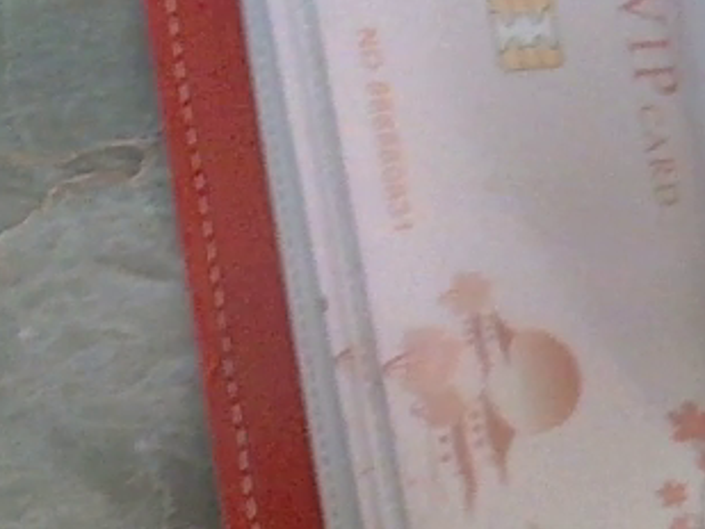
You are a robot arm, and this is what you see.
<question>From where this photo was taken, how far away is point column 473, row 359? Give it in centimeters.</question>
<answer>11.1</answer>
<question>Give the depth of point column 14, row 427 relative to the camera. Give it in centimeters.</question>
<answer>11.1</answer>
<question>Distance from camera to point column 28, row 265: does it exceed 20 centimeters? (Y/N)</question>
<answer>N.</answer>
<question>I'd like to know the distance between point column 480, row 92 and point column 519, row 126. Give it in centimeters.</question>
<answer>0.7</answer>
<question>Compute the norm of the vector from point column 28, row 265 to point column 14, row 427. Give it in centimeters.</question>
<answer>2.1</answer>
